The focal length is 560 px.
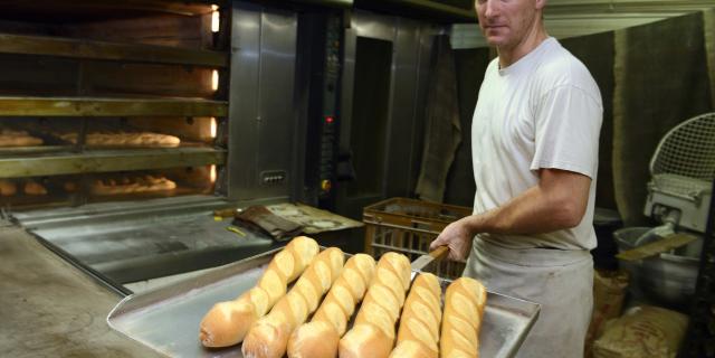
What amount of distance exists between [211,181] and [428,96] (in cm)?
182

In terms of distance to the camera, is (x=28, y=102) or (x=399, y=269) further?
(x=28, y=102)

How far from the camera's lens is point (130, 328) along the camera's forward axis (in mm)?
1255

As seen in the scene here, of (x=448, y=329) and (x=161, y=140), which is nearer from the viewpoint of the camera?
(x=448, y=329)

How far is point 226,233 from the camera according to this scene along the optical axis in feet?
8.50

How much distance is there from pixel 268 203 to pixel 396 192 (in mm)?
1200

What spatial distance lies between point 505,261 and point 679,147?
2076 millimetres

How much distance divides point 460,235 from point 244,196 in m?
1.60

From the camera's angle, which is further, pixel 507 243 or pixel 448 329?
pixel 507 243

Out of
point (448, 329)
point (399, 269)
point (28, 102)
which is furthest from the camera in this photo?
point (28, 102)

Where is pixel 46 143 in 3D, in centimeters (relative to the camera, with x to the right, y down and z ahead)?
(-140, -16, 253)

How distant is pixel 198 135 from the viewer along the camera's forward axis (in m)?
3.02

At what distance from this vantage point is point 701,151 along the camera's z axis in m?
3.24

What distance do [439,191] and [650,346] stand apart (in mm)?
1820

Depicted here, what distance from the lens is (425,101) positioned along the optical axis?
13.5 ft

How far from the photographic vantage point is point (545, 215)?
1.53 metres

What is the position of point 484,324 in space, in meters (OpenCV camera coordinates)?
(0.32, 0.36, 1.40)

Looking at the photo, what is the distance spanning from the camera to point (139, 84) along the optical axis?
2.74 meters

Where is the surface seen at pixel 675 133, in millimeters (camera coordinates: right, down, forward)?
(1864, -265, 3297)

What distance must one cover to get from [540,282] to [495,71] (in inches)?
27.6

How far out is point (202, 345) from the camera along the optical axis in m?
1.21

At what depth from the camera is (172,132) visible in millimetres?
3014

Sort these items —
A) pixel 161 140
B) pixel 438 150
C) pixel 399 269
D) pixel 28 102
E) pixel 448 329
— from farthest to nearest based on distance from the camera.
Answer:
pixel 438 150 → pixel 161 140 → pixel 28 102 → pixel 399 269 → pixel 448 329
